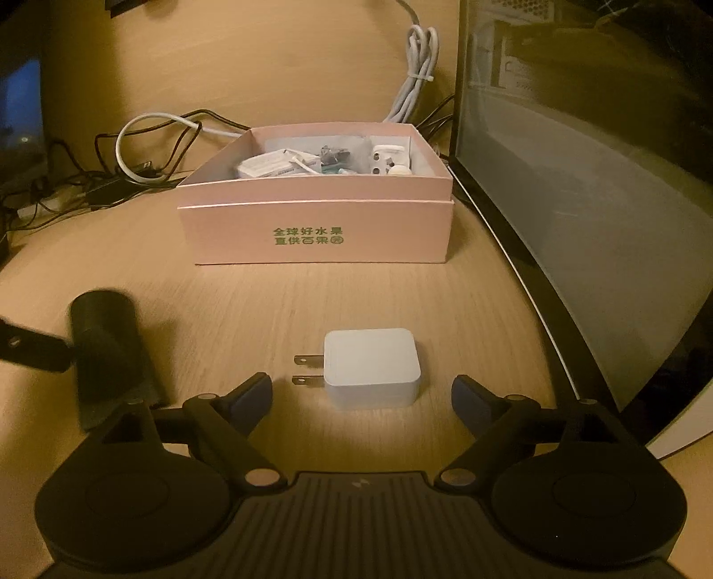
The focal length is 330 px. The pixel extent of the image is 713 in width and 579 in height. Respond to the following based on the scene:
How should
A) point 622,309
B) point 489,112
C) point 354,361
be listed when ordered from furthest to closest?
point 489,112 > point 354,361 > point 622,309

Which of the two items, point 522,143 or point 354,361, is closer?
point 354,361

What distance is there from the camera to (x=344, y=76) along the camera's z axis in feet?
1.140

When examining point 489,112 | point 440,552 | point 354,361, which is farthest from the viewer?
point 489,112

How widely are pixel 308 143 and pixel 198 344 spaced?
268 mm

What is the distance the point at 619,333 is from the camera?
102 millimetres

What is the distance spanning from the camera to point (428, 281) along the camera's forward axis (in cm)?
22.3

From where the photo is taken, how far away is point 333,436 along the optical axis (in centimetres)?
14.1

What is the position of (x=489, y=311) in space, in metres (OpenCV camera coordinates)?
(0.087, 0.004, 0.200)

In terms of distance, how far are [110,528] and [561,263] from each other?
7.79 inches

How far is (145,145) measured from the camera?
39.7 centimetres

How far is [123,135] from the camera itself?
332 millimetres

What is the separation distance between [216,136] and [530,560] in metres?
0.507

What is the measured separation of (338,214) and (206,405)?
0.156 m

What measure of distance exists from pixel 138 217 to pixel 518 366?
0.403 metres

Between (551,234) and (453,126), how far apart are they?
0.743 feet

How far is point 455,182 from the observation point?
1.066 feet

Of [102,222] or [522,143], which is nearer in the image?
[522,143]

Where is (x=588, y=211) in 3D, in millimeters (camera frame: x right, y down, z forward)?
(111, -45, 124)

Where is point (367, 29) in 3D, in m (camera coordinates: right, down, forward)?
(0.018, -0.341, 0.303)

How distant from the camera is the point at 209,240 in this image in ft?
0.743

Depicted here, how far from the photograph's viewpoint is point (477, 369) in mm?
168

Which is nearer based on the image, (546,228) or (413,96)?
(546,228)
